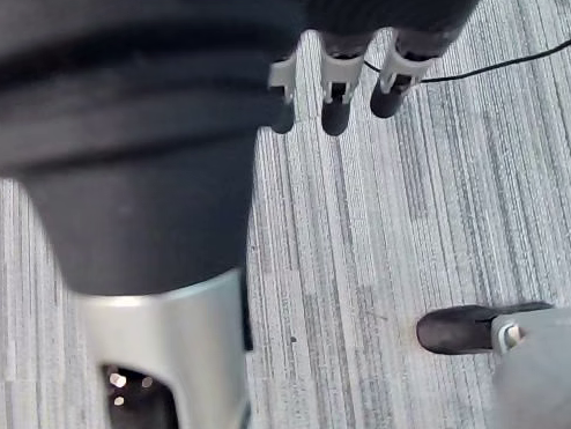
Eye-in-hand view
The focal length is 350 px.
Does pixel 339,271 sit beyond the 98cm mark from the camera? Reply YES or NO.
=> NO
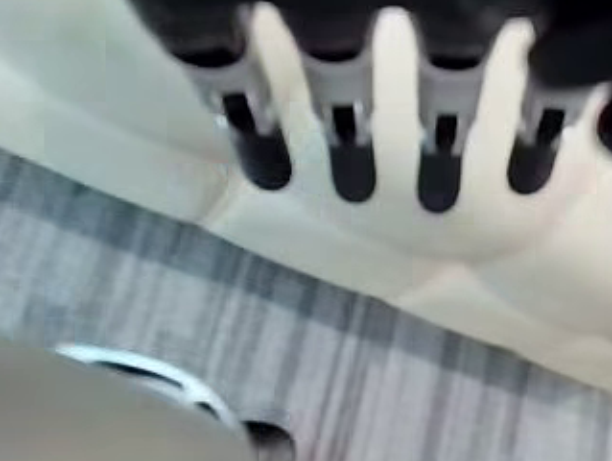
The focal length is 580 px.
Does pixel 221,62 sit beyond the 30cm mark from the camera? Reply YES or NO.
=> NO
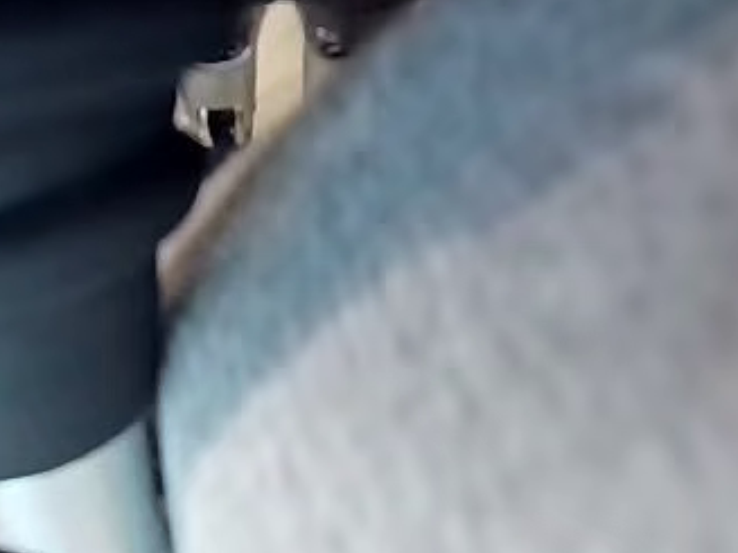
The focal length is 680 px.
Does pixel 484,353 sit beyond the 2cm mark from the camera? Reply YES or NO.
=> YES
